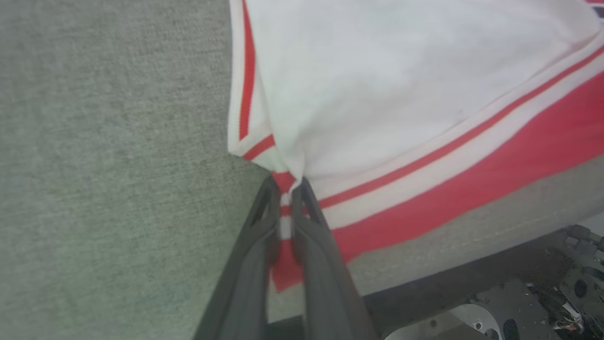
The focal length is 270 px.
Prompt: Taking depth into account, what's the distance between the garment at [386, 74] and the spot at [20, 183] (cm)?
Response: 13.0

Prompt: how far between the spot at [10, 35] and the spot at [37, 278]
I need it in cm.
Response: 8.3

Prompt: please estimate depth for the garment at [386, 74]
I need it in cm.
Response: 9.5

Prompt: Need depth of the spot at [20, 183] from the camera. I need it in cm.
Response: 8.3

